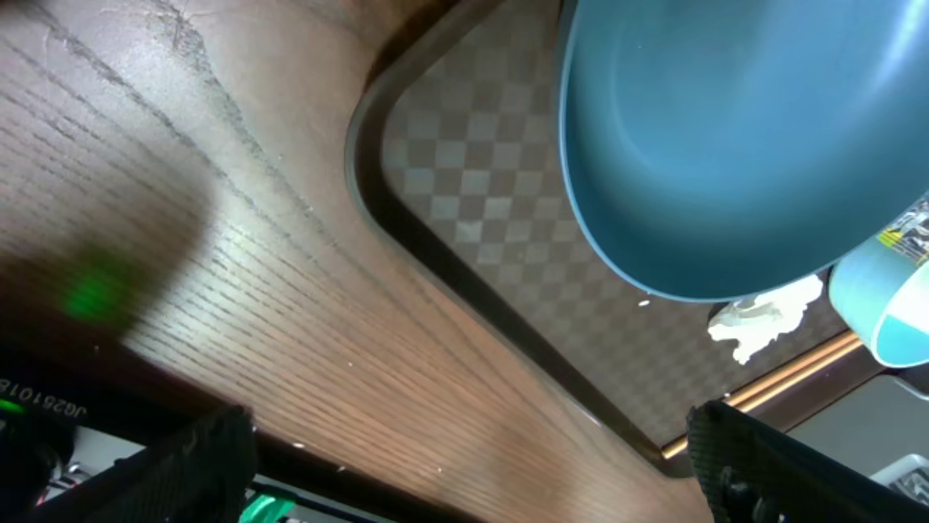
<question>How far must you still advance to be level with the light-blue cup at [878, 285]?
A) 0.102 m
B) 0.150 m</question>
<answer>B</answer>
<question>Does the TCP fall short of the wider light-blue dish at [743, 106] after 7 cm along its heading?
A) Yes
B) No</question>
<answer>A</answer>
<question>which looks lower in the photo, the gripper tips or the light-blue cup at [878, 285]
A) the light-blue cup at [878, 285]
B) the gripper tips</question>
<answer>B</answer>
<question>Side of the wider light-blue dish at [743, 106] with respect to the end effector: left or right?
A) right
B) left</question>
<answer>A</answer>
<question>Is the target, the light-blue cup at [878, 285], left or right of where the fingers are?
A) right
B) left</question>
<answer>A</answer>
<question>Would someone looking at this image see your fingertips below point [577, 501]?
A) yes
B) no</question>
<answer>B</answer>
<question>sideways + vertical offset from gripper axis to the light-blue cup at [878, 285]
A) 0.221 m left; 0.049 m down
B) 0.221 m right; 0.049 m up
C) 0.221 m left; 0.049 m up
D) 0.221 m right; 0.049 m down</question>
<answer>D</answer>
